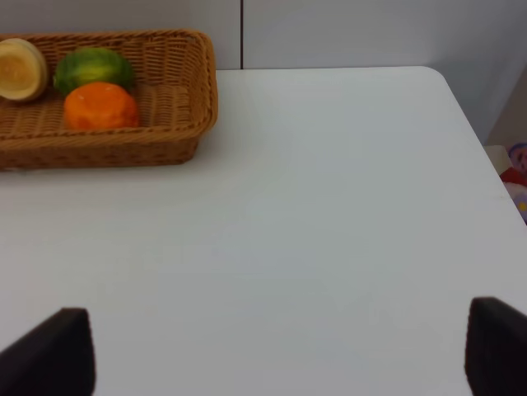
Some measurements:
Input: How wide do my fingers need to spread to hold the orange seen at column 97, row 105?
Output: 0.070 metres
